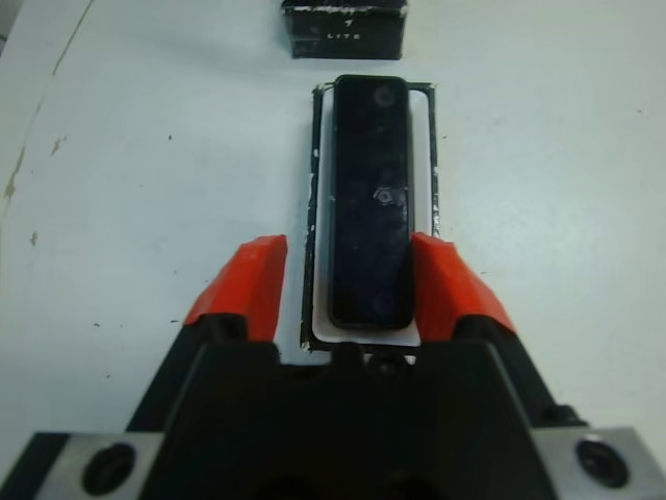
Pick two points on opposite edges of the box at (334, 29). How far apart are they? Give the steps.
Physical size ≈ 5.1 cm
Opposite edges: (287, 29), (403, 29)
Size in the image = 403 - 287 = 116 px
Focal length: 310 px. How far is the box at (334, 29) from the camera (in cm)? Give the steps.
Distance = focal length × physical size / size in the image = 310 × 5.1 / 116 = 13.6 cm
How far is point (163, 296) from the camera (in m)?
0.136
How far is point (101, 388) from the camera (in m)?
0.129
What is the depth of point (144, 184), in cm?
14.5
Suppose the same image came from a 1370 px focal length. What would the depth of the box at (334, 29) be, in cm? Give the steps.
Distance = focal length × physical size / size in the image = 1370 × 5.1 / 116 = 60.2 cm
